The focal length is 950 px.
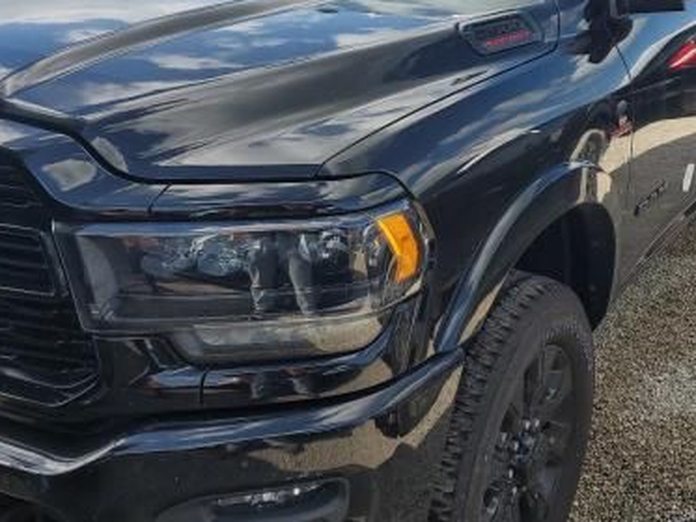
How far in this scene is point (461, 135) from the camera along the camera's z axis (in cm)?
189

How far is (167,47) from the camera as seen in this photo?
1.95m

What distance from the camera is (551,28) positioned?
2.39m

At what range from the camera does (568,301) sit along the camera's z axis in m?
2.34

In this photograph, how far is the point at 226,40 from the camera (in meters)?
2.02

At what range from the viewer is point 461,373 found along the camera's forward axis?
1.90 meters

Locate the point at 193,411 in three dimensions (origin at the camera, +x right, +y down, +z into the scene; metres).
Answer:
(-0.26, 0.25, 1.64)

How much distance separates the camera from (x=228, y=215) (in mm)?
1581

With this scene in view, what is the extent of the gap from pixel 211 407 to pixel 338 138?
1.70 feet

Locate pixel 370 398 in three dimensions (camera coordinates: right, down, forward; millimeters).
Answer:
(40, 238, 1673)

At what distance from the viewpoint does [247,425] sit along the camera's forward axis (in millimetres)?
1622

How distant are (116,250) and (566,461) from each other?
4.80 ft

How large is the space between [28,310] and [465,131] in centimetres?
89

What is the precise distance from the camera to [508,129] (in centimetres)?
203

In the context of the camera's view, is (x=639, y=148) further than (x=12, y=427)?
Yes

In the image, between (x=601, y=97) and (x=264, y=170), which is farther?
(x=601, y=97)

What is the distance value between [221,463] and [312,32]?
0.98 metres

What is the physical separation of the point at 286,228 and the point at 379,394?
0.35 meters

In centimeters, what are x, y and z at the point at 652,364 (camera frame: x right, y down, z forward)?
(122, 42, 375)

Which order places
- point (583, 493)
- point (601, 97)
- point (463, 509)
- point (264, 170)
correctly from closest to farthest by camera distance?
point (264, 170)
point (463, 509)
point (601, 97)
point (583, 493)

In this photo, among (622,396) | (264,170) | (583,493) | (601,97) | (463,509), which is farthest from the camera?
(622,396)

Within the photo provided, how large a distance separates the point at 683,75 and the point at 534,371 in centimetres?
130

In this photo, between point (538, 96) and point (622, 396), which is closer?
point (538, 96)
